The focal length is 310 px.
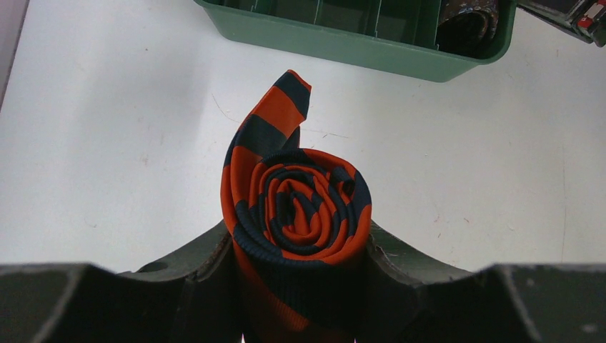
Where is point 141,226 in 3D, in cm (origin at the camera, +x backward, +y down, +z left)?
(-34.6, 6.1, 18.6)

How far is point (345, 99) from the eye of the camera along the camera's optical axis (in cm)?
36.3

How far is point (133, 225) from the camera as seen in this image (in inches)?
13.61

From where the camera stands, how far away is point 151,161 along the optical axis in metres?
0.350

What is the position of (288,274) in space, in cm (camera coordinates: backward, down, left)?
(-9.1, 3.0, 0.5)

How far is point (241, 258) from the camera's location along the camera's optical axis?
9.6 cm

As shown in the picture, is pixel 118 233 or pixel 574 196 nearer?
pixel 118 233

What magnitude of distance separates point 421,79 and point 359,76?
0.075 m

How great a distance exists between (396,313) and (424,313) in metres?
0.014

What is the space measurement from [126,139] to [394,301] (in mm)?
367

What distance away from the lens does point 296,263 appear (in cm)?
9.1

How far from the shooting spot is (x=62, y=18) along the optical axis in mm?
354

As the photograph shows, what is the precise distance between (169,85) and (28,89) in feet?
0.522

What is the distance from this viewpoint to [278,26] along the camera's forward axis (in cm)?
29.1

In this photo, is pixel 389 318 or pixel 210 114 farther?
pixel 210 114

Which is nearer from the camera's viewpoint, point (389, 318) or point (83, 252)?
point (389, 318)

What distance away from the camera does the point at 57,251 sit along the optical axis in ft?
1.116
